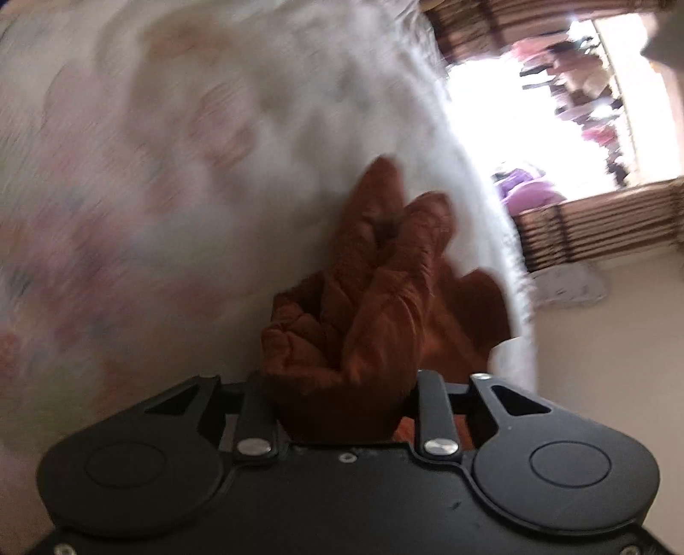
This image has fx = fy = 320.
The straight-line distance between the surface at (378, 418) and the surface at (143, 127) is eighteen centimetres.
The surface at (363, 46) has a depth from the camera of forty-three centimetres.
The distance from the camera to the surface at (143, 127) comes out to thirteen centimetres.
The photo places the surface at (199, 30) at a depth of seventeen centimetres.
